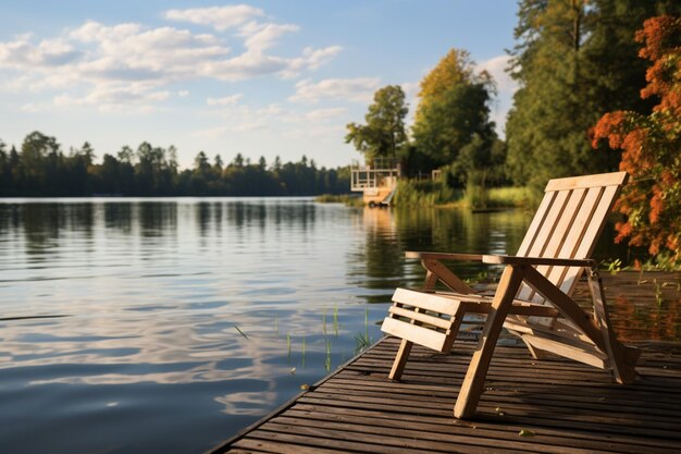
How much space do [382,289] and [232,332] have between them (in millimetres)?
3645

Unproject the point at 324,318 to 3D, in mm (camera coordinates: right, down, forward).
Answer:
(-166, 960, 7273)

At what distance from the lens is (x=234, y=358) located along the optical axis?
5.90 metres

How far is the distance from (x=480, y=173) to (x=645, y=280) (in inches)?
1416

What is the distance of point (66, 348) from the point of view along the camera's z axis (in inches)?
252

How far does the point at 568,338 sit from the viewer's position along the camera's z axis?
13.4ft

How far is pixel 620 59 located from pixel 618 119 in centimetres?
2016

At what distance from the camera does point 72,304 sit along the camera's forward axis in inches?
356

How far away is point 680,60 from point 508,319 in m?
6.61

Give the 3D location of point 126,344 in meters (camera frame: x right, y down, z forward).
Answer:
(-2.01, 1.11, 6.52)

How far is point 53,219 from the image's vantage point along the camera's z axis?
34219 millimetres

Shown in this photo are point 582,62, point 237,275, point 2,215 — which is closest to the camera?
point 237,275

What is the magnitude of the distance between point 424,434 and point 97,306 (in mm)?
6747

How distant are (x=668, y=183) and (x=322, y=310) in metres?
4.88

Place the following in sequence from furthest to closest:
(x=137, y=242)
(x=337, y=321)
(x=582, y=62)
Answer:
(x=582, y=62), (x=137, y=242), (x=337, y=321)

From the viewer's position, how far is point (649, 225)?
9680mm

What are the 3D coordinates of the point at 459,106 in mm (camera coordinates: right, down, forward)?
(9079, -9204, 52750)

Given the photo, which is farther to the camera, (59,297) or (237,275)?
(237,275)

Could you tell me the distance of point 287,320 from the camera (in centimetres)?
774

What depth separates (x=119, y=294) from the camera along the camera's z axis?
32.6 ft

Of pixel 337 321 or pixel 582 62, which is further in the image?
pixel 582 62

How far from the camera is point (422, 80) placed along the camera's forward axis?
59.4 m

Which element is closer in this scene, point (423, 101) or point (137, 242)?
point (137, 242)
